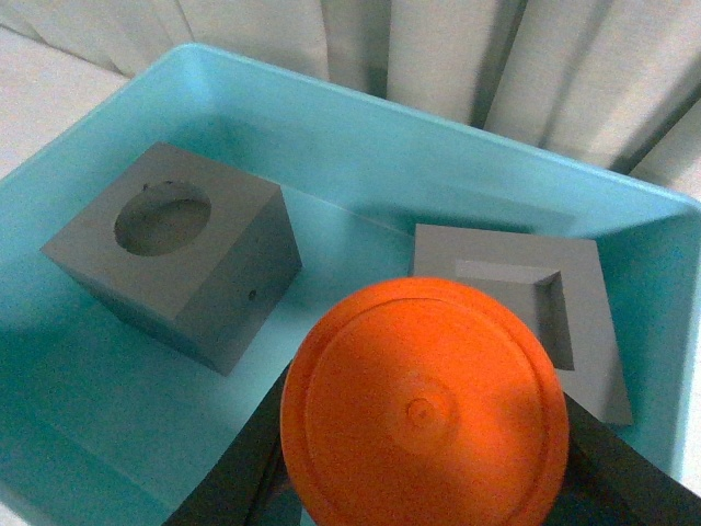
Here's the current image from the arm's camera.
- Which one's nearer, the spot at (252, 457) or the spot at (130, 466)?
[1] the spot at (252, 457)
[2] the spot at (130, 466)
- 1
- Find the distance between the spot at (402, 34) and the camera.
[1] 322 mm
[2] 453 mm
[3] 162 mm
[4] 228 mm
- 4
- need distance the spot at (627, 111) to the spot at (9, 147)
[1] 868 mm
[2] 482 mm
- 2
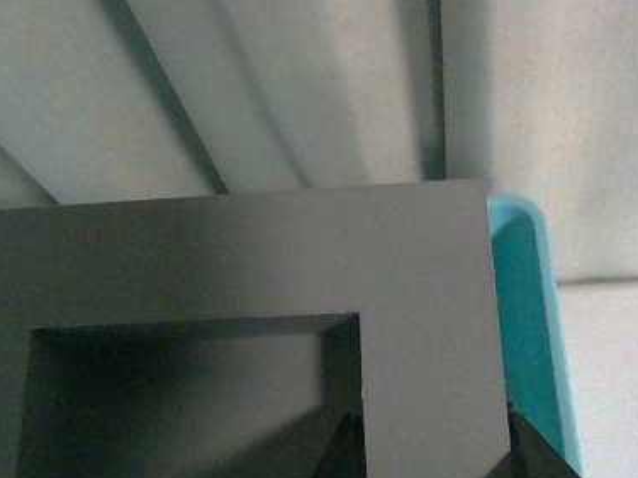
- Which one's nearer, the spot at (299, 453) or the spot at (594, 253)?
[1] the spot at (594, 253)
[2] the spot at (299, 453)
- 2
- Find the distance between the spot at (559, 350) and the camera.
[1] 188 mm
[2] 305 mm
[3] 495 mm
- 1
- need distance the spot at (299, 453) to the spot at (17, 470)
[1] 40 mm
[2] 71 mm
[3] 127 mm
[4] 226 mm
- 1
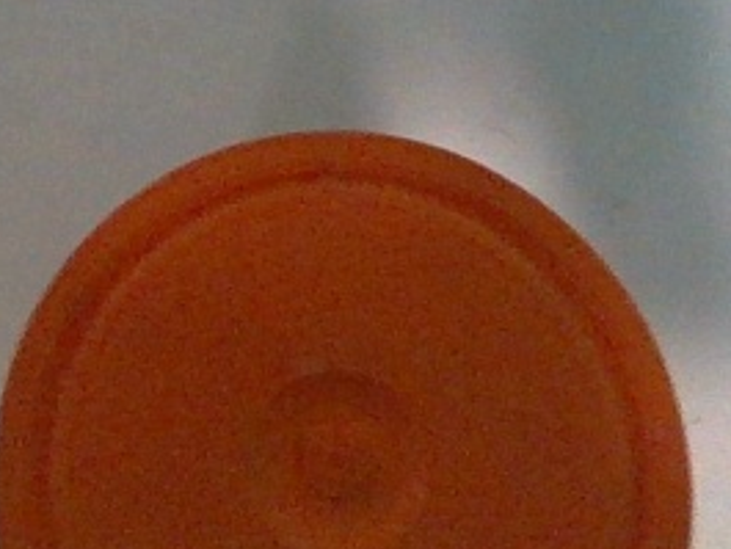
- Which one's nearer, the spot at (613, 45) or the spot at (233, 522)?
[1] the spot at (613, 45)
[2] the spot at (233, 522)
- 2
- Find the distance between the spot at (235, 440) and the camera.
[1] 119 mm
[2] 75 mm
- 2
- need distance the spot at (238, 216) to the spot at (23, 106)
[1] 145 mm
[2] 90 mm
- 2
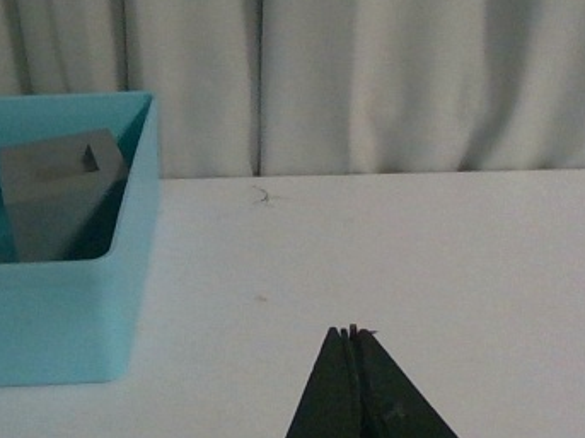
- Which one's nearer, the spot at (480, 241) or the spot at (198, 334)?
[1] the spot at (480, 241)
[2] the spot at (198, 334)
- 2
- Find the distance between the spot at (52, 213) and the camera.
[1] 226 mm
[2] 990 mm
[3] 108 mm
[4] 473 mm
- 4
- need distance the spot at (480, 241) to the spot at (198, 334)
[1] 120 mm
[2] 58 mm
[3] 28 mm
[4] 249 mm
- 4
